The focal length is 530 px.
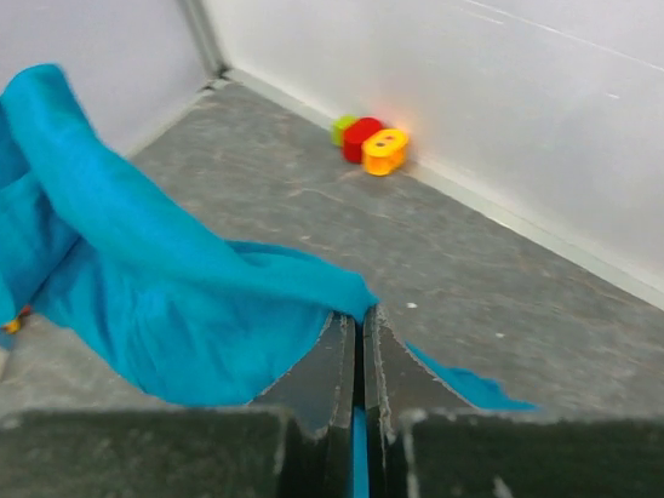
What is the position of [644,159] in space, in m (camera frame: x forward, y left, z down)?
(0.452, -0.281, -0.081)

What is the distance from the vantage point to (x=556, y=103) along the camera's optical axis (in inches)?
18.83

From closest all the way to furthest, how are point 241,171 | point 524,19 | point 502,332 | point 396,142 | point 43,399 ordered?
1. point 524,19
2. point 502,332
3. point 43,399
4. point 396,142
5. point 241,171

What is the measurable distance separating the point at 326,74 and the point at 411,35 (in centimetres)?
17.7

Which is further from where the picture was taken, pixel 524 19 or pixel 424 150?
pixel 424 150

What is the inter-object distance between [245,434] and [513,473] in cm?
1.7

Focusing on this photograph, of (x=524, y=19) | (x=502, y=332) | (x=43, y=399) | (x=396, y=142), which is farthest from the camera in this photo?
(x=396, y=142)

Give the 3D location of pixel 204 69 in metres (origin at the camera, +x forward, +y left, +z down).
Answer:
(0.876, 0.208, -0.294)

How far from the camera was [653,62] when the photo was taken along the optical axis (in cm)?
38.9

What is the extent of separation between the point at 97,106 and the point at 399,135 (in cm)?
44.1

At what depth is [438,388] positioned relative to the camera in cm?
8.5

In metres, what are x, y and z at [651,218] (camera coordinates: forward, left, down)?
(0.489, -0.312, -0.030)

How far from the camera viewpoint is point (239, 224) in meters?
0.67

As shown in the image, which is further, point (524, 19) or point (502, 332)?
point (502, 332)

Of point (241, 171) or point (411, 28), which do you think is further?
point (241, 171)

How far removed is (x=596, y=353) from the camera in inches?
20.00

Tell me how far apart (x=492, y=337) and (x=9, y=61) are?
659 mm

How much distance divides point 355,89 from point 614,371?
0.45 m

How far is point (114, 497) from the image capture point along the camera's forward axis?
0.103 ft

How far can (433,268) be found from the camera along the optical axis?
0.59 m

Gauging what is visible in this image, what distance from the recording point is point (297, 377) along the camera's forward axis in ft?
0.30

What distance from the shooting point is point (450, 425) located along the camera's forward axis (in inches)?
1.30

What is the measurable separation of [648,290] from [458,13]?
0.35m
